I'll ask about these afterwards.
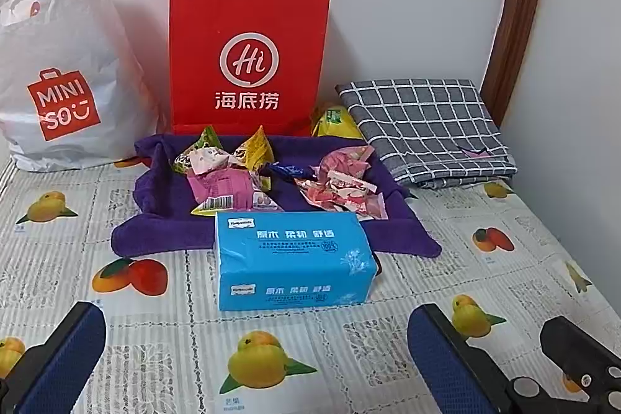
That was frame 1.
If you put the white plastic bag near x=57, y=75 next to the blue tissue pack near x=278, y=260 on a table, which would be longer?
the white plastic bag
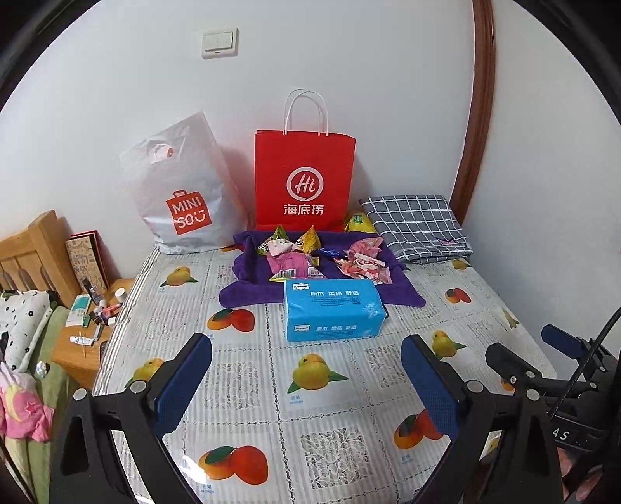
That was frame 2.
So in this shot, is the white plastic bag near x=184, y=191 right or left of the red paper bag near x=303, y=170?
left
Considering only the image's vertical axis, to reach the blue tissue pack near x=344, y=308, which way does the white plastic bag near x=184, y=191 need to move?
down
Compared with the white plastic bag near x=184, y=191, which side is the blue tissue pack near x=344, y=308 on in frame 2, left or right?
right
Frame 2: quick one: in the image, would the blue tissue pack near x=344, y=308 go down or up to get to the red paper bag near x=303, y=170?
up
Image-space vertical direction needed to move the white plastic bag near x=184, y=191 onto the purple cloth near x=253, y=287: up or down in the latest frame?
down
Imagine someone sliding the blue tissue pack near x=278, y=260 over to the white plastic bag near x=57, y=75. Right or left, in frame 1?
left
